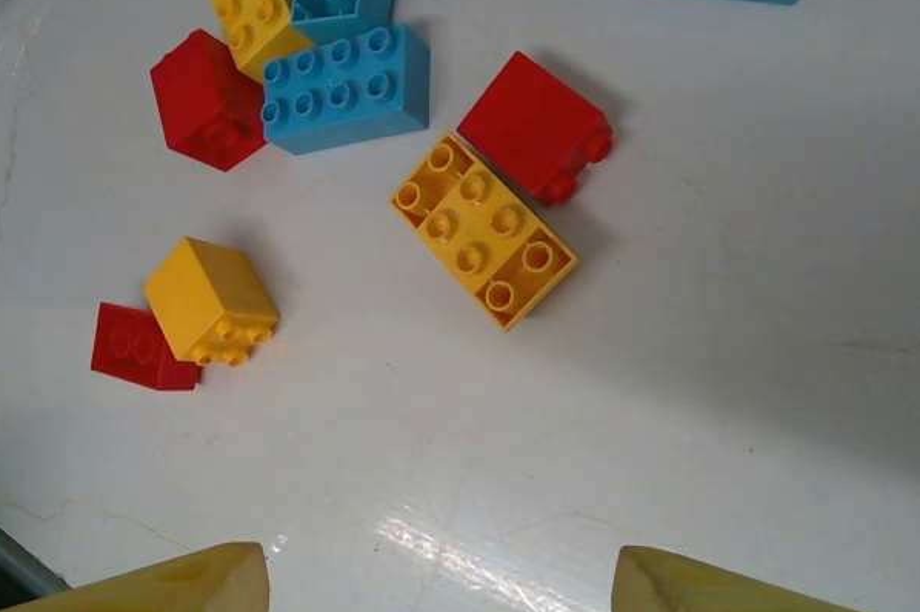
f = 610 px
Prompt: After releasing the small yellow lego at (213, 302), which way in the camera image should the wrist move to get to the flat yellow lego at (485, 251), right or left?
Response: right

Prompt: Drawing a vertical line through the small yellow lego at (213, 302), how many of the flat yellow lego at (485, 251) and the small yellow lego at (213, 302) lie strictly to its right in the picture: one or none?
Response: one

